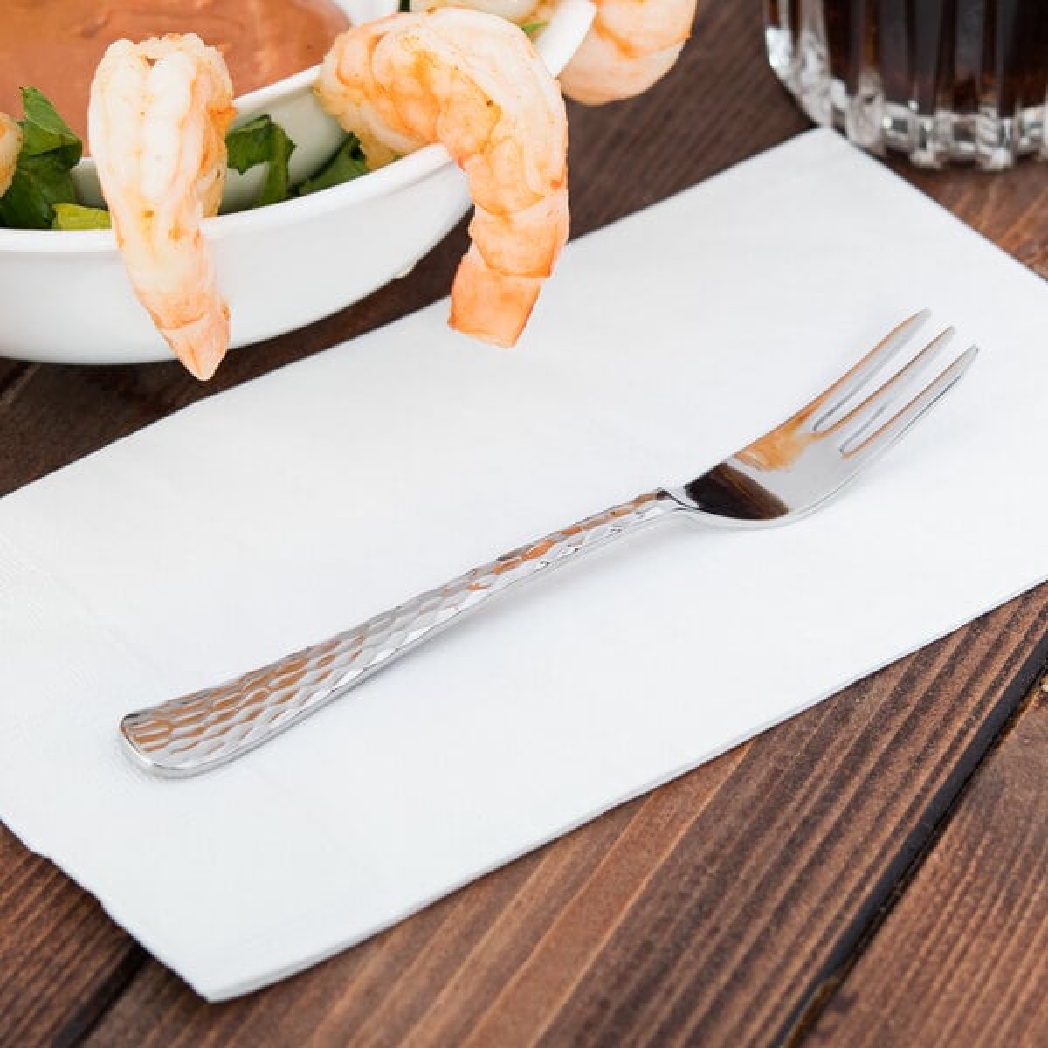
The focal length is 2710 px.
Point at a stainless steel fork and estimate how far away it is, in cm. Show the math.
Location: (715, 500)
Opposite edges: (135, 751), (973, 353)
Size in the image = √((973 − 135)² + (751 − 353)²) = 928 px
Real size ≈ 14.0 cm
Depth = focal length × real size / size in the image = 2710 × 14.0 / 928 = 40.9 cm
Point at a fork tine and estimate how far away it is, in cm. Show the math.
Location: (910, 409)
Opposite edges: (846, 456), (977, 351)
Size in the image = √((977 − 846)² + (456 − 351)²) = 168 px
Real size ≈ 2.6 cm
Depth = focal length × real size / size in the image = 2710 × 2.6 / 168 = 41.9 cm
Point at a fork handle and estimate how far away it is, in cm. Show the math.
Location: (351, 652)
Opposite edges: (137, 757), (666, 495)
Size in the image = √((666 − 137)² + (757 − 495)²) = 590 px
Real size ≈ 8.5 cm
Depth = focal length × real size / size in the image = 2710 × 8.5 / 590 = 39.0 cm
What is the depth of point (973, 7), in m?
0.467
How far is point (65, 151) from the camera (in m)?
0.414
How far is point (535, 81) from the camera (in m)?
0.403
